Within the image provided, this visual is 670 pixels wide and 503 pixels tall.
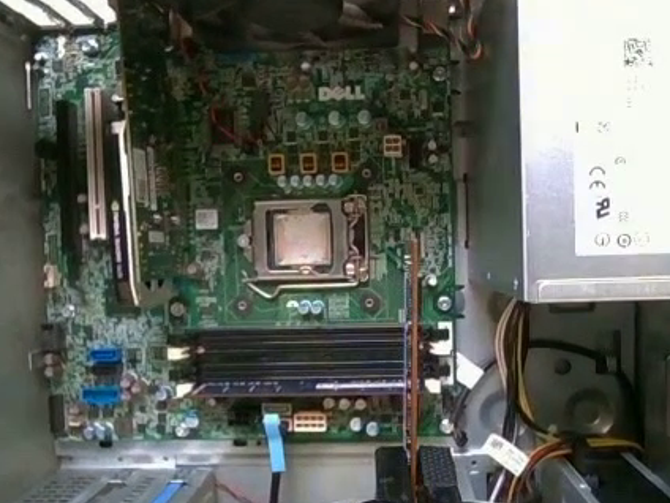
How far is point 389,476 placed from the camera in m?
0.142

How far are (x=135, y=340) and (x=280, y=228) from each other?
0.364 feet

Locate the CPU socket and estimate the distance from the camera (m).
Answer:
(301, 239), 0.361 m

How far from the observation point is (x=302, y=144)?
36.7 cm

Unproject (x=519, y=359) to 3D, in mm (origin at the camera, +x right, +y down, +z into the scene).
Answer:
(107, 63, 356)

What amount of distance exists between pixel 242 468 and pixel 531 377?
18.7 cm

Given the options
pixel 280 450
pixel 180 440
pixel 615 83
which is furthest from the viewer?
pixel 180 440

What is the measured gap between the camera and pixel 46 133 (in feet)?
1.236

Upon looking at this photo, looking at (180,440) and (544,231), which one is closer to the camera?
(544,231)

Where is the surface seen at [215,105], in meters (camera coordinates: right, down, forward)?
(-0.069, -0.085, 0.371)

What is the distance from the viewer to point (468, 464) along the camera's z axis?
36.2cm

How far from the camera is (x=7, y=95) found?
0.358 m

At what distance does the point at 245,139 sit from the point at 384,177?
0.275ft

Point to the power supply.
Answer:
[629,114]

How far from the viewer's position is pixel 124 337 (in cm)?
37.6

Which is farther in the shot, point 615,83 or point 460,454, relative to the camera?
point 460,454

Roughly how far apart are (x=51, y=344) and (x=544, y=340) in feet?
0.952

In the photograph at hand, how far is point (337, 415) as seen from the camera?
0.364m

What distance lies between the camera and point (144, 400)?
375 mm
